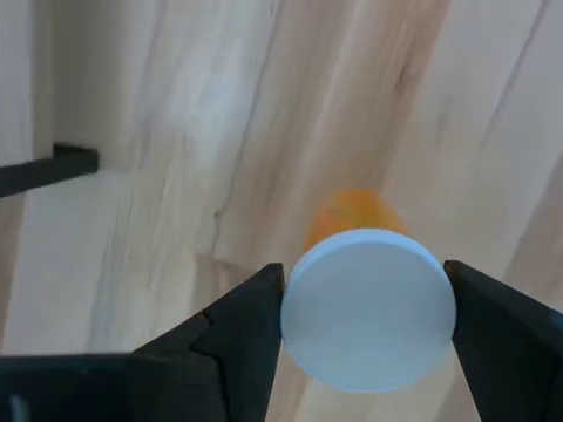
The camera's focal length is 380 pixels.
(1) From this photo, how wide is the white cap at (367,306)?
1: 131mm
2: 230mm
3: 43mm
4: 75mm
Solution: 3
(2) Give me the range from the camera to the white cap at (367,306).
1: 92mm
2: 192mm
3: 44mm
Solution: 1
